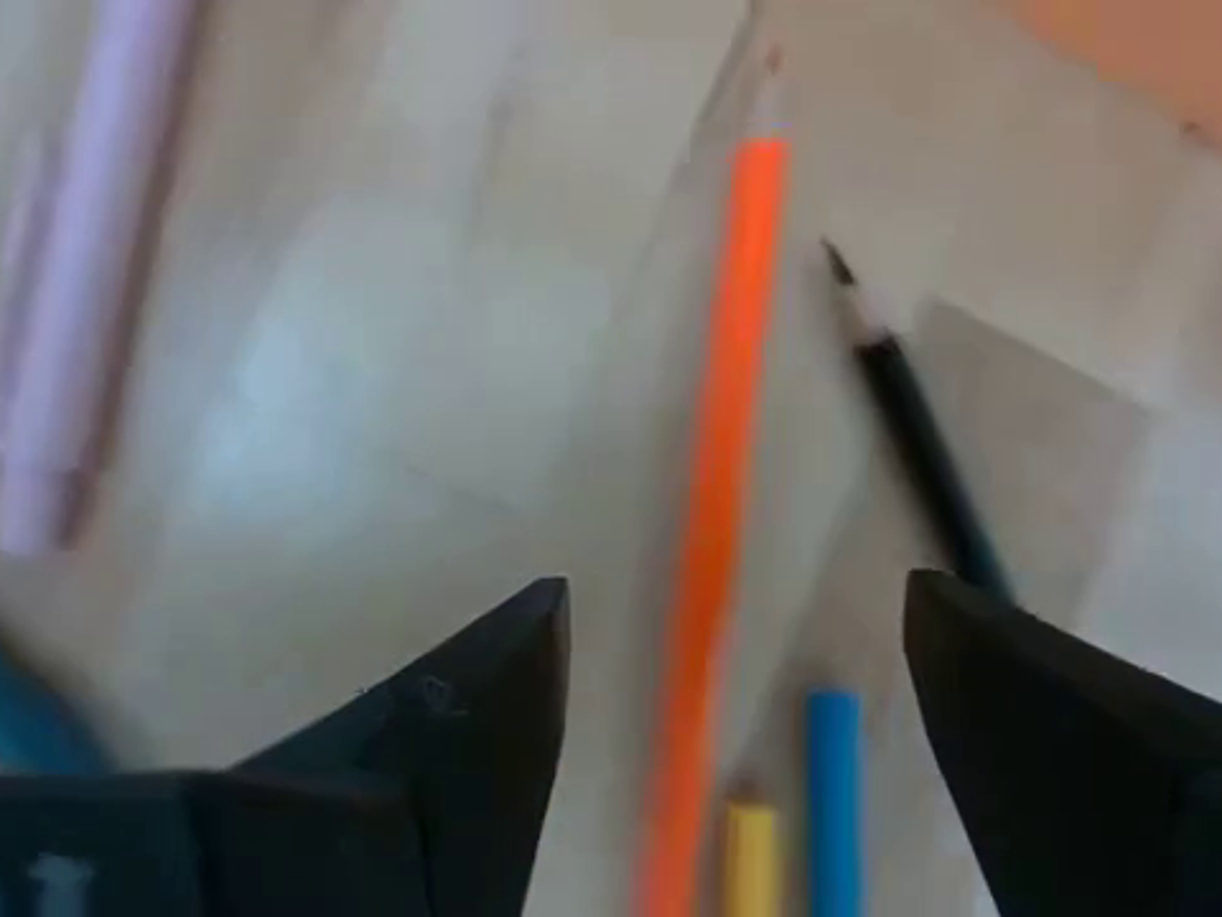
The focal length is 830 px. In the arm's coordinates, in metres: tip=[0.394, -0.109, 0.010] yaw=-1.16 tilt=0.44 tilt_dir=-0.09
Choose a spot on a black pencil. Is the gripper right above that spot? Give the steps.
Black pencil: pixel (925, 459)
Spot straight below the gripper: (707, 597)
Offset right in the image ≈ 0.034 m
Offset up in the image ≈ 0.020 m
Image right, in the arm's axes = (cos(yaw), sin(yaw)) = (cos(-1.16), sin(-1.16)) = (0.399, -0.917)
Image up, in the arm's axes = (-sin(yaw), cos(yaw)) = (0.917, 0.399)
Move = offset right × image right + offset up × image up = 0.034 × (0.399, -0.917) + 0.020 × (0.917, 0.399) = (0.032, -0.023) m
New position = tip + move = (0.394, -0.109) + (0.032, -0.023) = (0.426, -0.132) m
Distance to move = √(0.032² + (-0.023)²) = 0.039 m
Lined up (within 0.02 m)? 0.039 ≥ 0.02, so no
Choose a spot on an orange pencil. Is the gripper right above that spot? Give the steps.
Orange pencil: pixel (711, 485)
Spot straight below the gripper: (707, 597)
Offset right in the image ≈ 0.000 m
Offset up in the image ≈ 0.016 m
Image right, in the arm's axes = (cos(yaw), sin(yaw)) = (cos(-1.16), sin(-1.16)) = (0.399, -0.917)
Image up, in the arm's axes = (-sin(yaw), cos(yaw)) = (0.917, 0.399)
Move = offset right × image right + offset up × image up = 0.000 × (0.399, -0.917) + 0.016 × (0.917, 0.399) = (0.015, 0.006) m
New position = tip + move = (0.394, -0.109) + (0.015, 0.006) = (0.409, -0.103) m
Distance to move = √(0.015² + 0.006²) = 0.016 m
Lined up (within 0.02 m)? 0.016 < 0.02, so yes
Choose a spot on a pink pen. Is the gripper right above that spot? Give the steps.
Pink pen: pixel (77, 255)
Spot straight below the gripper: (707, 597)
Offset right in the image ≈ -0.083 m
Offset up in the image ≈ 0.046 m
Image right, in the arm's axes = (cos(yaw), sin(yaw)) = (cos(-1.16), sin(-1.16)) = (0.399, -0.917)
Image up, in the arm's axes = (-sin(yaw), cos(yaw)) = (0.917, 0.399)
Move = offset right × image right + offset up × image up = -0.083 × (0.399, -0.917) + 0.046 × (0.917, 0.399) = (0.009, 0.094) m
New position = tip + move = (0.394, -0.109) + (0.009, 0.094) = (0.403, -0.015) m
Distance to move = √(0.009² + 0.094²) = 0.094 m
Lined up (within 0.02 m)? 0.094 ≥ 0.02, so no
